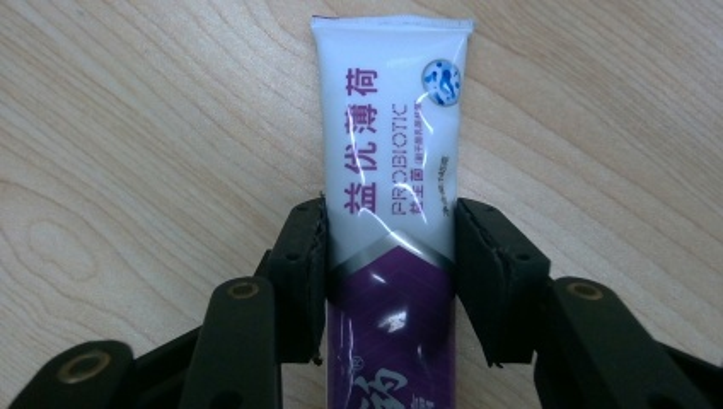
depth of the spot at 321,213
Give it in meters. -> 0.086m.
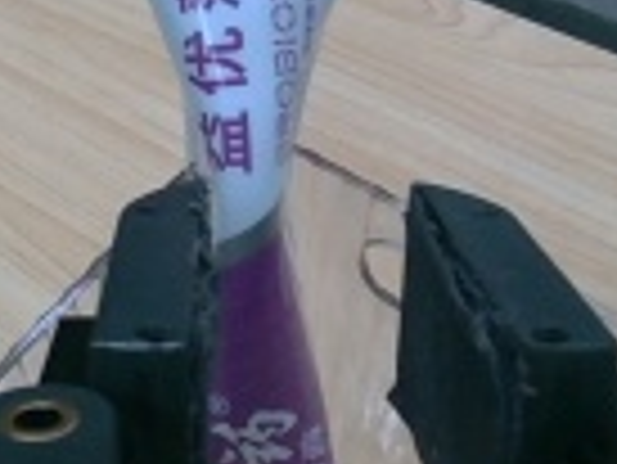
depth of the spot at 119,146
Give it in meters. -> 0.322m.
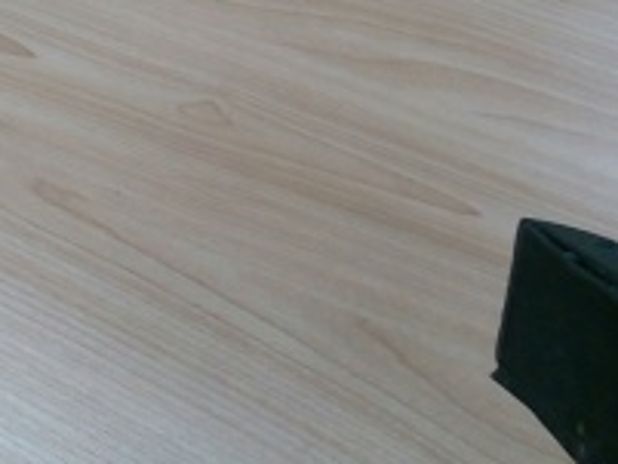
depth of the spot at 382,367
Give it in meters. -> 0.207m.
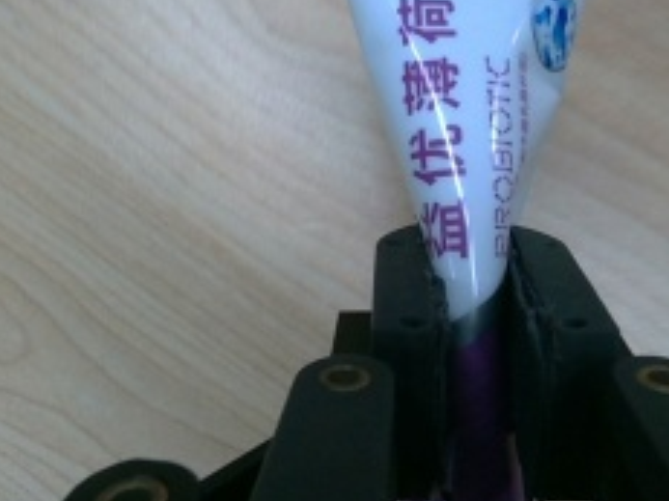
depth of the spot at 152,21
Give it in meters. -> 0.157m.
